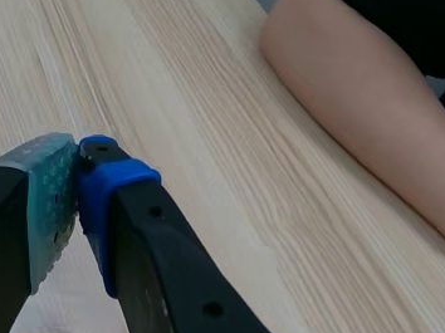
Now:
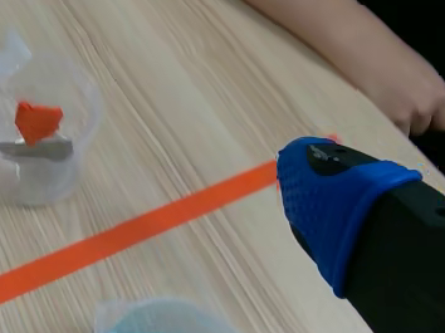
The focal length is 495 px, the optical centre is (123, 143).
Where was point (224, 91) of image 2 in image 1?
[318, 286]
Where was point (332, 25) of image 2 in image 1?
out of view
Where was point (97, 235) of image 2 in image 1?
out of view
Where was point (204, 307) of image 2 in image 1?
out of view
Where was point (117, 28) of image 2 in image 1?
[175, 169]
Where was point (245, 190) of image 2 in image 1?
out of view
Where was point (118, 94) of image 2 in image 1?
hidden
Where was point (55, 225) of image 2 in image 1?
out of view
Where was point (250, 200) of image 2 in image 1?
out of view
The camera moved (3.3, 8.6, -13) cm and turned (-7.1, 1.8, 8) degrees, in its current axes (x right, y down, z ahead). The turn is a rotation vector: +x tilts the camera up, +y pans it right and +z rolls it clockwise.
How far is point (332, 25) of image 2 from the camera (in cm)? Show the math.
Same point in image 1: out of view, so can't triangulate
Depth by eye ≈ 47.8 cm
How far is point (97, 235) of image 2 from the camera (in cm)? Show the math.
Same point in image 1: out of view, so can't triangulate
Depth by eye ≈ 37.3 cm
